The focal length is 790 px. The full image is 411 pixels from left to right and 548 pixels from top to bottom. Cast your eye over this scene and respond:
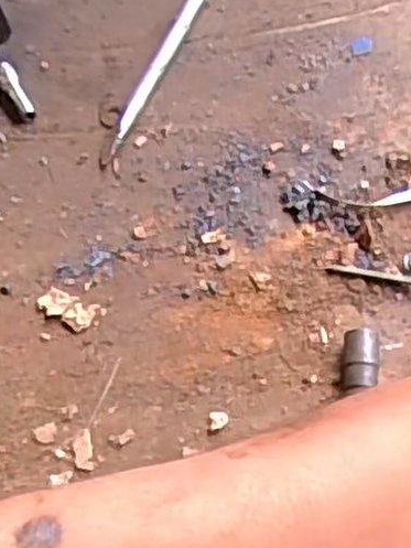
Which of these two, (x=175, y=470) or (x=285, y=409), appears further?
(x=285, y=409)

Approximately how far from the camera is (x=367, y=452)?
0.257 m

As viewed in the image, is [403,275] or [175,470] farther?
[403,275]

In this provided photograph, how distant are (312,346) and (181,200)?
19.2 centimetres

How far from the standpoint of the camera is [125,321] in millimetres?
710

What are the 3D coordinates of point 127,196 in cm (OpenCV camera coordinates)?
(-7.4, -7.4, 76.9)

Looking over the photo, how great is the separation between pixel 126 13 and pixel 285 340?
0.411 metres

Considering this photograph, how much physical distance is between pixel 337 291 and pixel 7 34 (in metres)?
0.438

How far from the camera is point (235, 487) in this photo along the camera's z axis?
0.244 m

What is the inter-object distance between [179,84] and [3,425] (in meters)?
0.375

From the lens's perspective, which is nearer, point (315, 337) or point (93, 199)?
point (315, 337)

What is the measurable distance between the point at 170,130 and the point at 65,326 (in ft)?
0.734

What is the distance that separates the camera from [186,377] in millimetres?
678

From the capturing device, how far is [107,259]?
2.424ft

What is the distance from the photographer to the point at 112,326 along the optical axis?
0.709m

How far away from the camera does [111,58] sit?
84.1 cm

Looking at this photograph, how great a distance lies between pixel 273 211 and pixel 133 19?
0.916 feet

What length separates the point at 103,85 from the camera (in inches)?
32.66

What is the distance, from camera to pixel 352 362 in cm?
64.4

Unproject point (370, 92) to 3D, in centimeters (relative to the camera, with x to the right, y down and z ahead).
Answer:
(16.5, -18.1, 78.1)

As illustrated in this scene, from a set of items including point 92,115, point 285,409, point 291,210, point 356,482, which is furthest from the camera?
point 92,115

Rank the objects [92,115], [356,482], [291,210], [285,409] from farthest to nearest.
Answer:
[92,115] > [291,210] > [285,409] > [356,482]

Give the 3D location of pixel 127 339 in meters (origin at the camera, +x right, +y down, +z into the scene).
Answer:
(-0.068, 0.057, 0.702)
